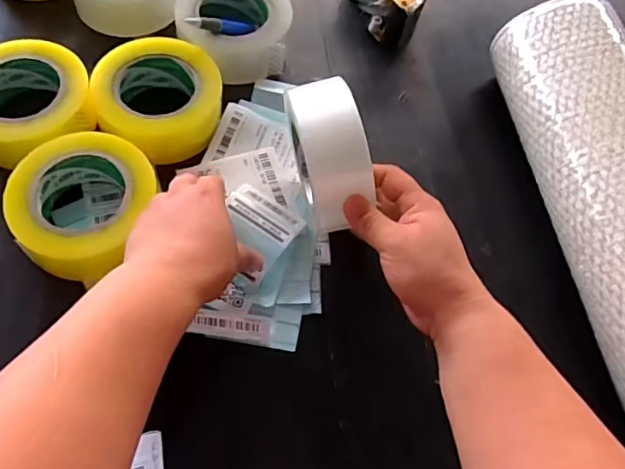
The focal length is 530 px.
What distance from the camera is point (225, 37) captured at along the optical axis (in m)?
0.542

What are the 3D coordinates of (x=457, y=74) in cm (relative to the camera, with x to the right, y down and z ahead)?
(16.1, -18.1, 61.6)

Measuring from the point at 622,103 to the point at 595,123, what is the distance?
2.8 centimetres

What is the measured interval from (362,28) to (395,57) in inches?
2.04

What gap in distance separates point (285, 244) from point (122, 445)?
0.759 ft

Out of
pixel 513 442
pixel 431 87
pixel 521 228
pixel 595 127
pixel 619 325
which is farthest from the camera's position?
pixel 431 87

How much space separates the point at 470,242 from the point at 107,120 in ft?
1.182

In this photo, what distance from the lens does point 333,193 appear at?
16.13 inches

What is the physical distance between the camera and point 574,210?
472 mm

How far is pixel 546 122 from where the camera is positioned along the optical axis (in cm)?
50.9

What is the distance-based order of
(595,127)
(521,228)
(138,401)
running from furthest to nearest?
(521,228) > (595,127) > (138,401)

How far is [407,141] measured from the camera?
567 millimetres

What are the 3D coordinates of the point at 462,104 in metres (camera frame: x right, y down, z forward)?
(0.161, -0.141, 0.597)

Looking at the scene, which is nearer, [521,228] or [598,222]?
[598,222]

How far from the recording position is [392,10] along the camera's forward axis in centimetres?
60.0

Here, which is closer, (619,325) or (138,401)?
(138,401)

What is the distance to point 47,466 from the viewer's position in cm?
22.9

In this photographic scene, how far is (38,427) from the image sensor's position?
0.760ft

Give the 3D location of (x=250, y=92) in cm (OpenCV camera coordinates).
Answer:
(-6.4, -14.6, 54.2)

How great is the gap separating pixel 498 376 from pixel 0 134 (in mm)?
442

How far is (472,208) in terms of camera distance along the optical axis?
544 millimetres

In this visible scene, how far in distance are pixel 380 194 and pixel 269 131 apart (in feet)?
0.530

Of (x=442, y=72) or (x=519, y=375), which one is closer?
(x=519, y=375)
